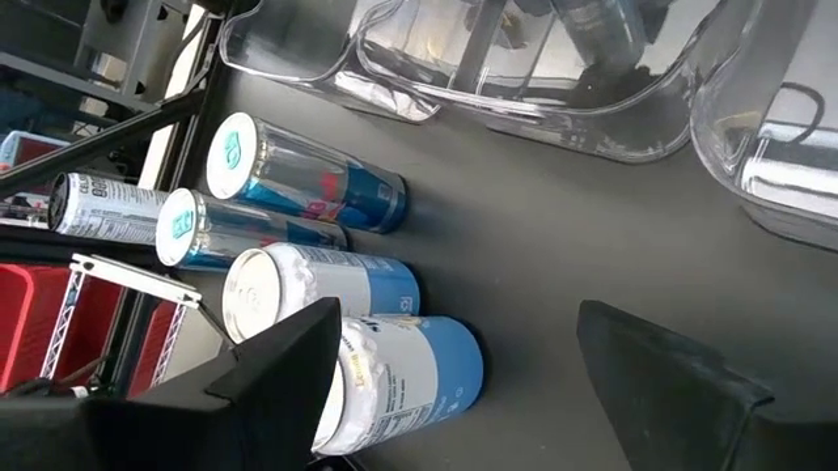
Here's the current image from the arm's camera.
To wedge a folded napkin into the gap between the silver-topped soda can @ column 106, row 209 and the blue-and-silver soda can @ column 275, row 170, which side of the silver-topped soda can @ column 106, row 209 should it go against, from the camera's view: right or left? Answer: right
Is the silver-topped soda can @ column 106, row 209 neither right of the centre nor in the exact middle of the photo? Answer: yes
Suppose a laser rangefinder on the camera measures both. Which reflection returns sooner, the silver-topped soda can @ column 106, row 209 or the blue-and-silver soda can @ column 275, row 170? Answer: the blue-and-silver soda can
